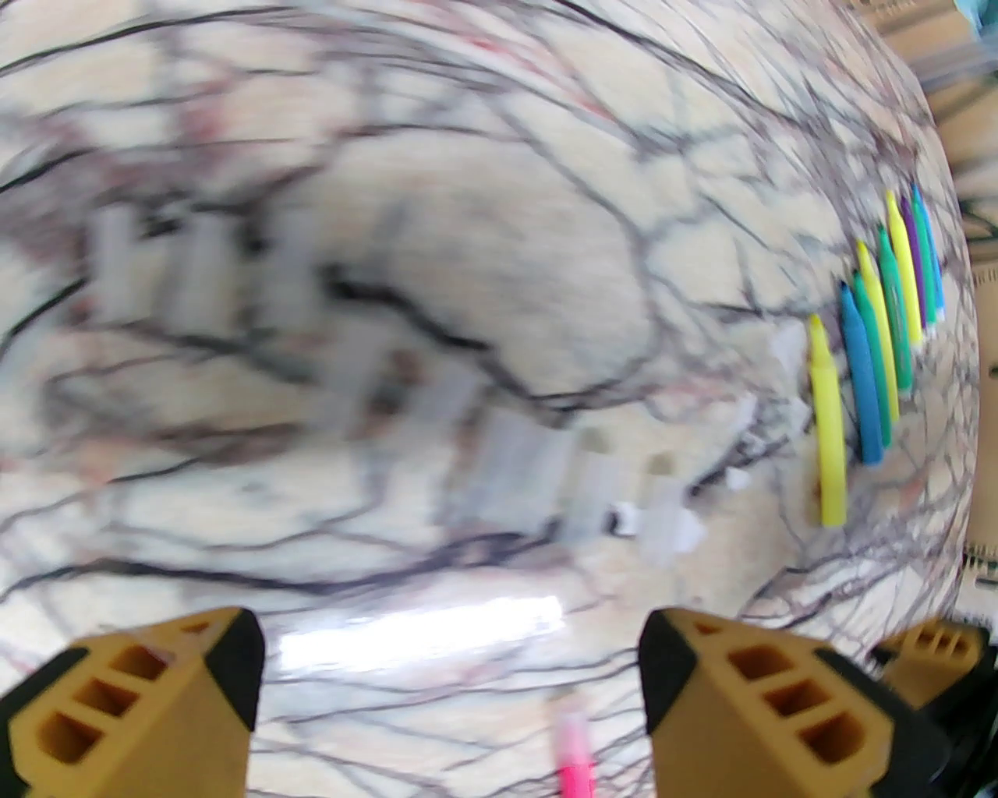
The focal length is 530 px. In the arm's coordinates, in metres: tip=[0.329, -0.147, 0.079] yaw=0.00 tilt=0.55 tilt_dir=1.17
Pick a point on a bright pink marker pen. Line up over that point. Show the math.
Bright pink marker pen: at (577, 766)
Spot straight below the gripper: (372, 531)
Offset right in the picture ~ 0.082 m
Offset up in the picture ~ -0.119 m
Picture right, in the arm's axes = (cos(yaw), sin(yaw)) = (cos(0.00), sin(0.00)) = (1.000, 0.000)
Picture up, in the arm's axes = (-sin(yaw), cos(yaw)) = (0.000, 1.000)
Move = offset right * picture right + offset up * picture up = 0.082 * (1.000, 0.000) + (-0.119) * (0.000, 1.000) = (0.082, -0.119) m
Goal = tip + move = (0.329, -0.147) + (0.082, -0.119) = (0.411, -0.266) m
Distance to move = sqrt(0.082**2 + (-0.119)**2) = 0.145 m
Lined up to begin with (within 0.02 m)? 0.145 >= 0.02, so no
